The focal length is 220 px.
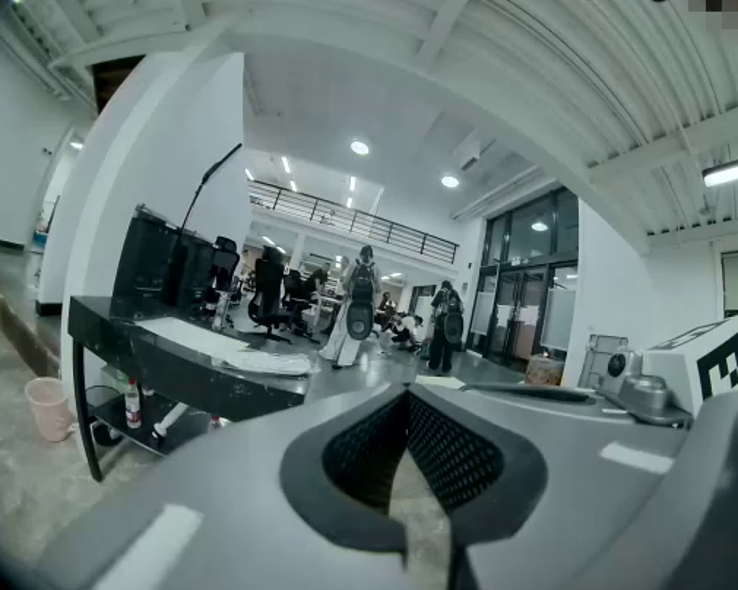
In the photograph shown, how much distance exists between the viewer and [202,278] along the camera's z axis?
2249 millimetres

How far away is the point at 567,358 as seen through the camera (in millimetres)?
2731

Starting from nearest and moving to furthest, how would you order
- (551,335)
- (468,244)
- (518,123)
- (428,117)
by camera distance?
(518,123)
(551,335)
(428,117)
(468,244)

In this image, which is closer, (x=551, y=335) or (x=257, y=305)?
(x=257, y=305)

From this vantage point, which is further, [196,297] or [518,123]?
[196,297]

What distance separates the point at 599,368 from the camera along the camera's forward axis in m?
2.152

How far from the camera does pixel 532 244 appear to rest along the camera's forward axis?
14.340 feet

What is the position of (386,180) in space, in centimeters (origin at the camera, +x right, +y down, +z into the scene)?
(53.4, -398.9, 704.5)

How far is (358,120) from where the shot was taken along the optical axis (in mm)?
4992

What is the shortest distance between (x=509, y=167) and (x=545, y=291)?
3.389m

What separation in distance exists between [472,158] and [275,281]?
15.836 ft

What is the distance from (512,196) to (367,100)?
451.6 centimetres

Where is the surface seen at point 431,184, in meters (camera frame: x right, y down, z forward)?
(2.041, -3.703, 6.611)

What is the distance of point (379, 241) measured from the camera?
6633 mm

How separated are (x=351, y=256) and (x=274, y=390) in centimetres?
660.8

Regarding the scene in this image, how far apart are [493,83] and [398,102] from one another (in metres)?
4.327

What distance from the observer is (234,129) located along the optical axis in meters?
2.568

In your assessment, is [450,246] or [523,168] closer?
[523,168]

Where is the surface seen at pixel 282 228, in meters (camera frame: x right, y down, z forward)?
(-2.546, -1.892, 6.158)

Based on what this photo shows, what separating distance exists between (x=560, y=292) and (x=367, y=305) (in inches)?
153.38

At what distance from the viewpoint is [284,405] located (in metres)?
0.602

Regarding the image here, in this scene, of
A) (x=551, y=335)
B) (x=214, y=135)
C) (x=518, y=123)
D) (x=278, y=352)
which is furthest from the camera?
(x=551, y=335)

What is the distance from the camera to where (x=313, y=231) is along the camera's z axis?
20.684 ft
